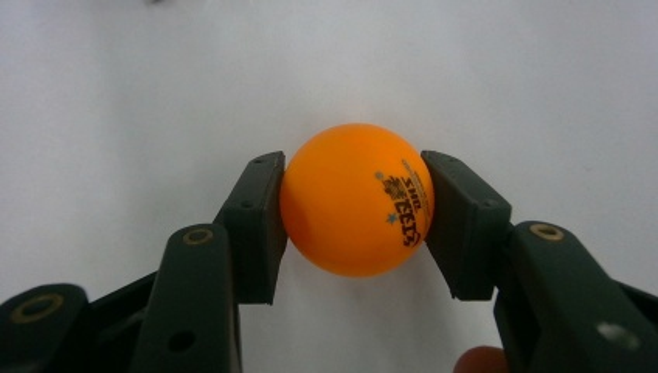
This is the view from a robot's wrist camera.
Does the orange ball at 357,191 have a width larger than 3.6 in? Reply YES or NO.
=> NO
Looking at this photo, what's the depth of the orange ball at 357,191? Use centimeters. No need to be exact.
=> 8 cm
